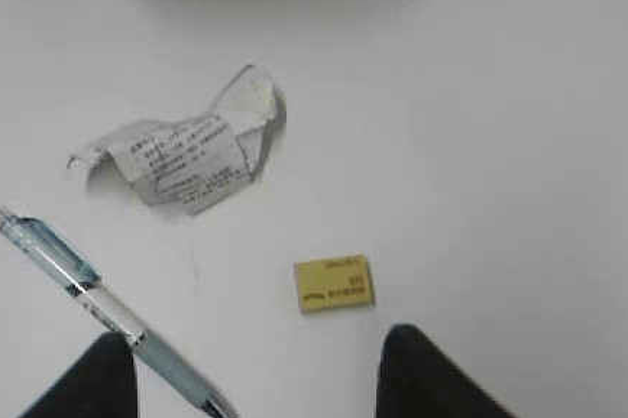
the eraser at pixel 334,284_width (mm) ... 32
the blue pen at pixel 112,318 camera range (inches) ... 12.2
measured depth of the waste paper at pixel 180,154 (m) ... 0.296
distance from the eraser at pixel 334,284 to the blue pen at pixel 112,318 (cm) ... 9.8
